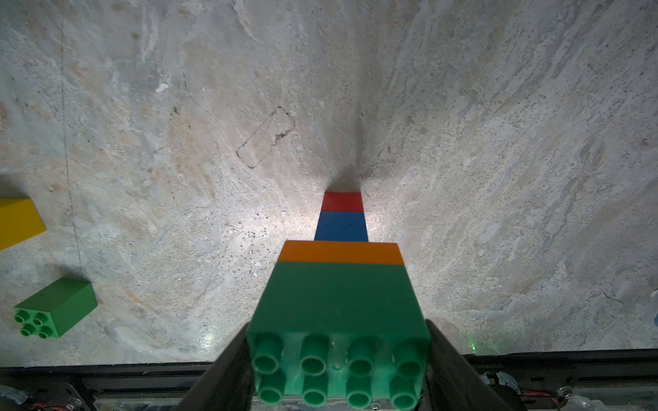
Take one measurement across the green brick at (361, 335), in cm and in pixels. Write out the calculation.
Physical size ~ 6.0 cm
Edges: (247, 332), (429, 338)
Size in the image = sqrt((429 - 247)**2 + (338 - 332)**2) = 182 px
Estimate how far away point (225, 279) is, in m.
0.241
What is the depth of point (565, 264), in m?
0.225
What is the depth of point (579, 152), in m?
0.187
